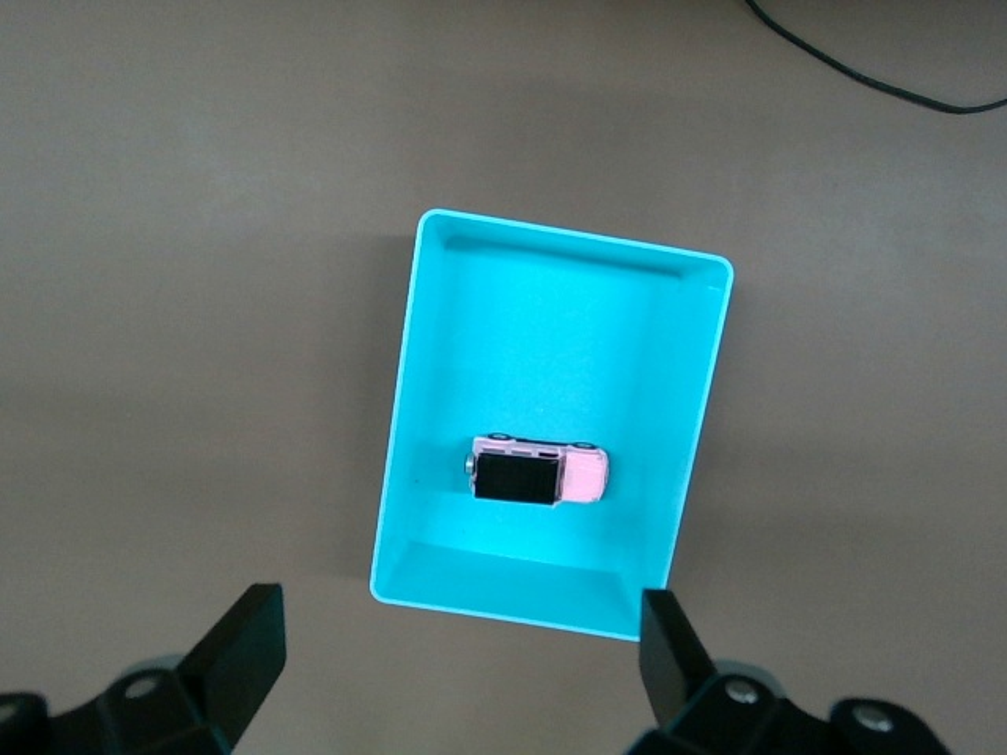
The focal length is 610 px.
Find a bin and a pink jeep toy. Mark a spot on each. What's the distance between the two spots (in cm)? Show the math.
Bin: pixel (406, 412), depth ≈ 51.6 cm
Pink jeep toy: pixel (540, 472), depth ≈ 53.2 cm
Difference across the image ≈ 12.6 cm
Depth difference = 53.2 − 51.6 = 1.6 cm
Straight-line distance = √(difference across the image² + depth difference²) = √(12.6² + 1.6²) = 12.7 cm
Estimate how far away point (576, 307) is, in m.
0.56
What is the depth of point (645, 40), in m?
0.53
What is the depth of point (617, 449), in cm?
58.1
